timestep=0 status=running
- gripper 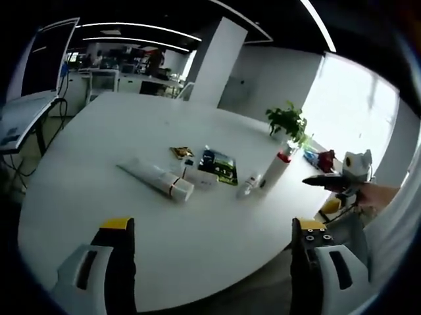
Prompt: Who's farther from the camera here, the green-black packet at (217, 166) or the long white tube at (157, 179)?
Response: the green-black packet

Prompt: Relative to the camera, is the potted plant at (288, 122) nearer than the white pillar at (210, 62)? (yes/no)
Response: yes

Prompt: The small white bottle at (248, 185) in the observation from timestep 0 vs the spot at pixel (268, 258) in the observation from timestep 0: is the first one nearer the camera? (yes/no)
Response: no

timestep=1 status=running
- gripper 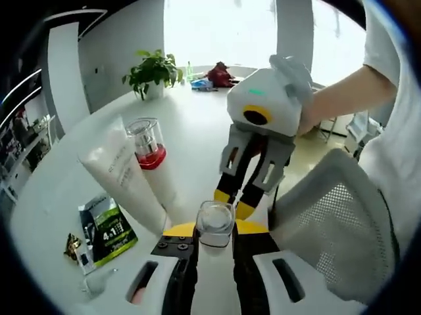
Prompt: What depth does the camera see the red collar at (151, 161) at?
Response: 148 millimeters

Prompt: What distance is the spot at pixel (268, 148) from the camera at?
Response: 150 millimeters

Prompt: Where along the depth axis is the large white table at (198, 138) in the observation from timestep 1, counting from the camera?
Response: 415 millimeters

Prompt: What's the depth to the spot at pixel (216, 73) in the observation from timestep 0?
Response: 2639 millimeters

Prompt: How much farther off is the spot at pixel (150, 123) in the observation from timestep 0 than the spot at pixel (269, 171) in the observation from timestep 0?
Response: 163 millimeters

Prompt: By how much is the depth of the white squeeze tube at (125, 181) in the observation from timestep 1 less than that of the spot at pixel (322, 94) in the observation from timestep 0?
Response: 1665 millimeters

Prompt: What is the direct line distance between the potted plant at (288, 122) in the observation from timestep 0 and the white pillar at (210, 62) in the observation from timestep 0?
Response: 2340 millimeters

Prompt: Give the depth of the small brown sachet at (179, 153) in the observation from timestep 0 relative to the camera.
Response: 411 millimeters

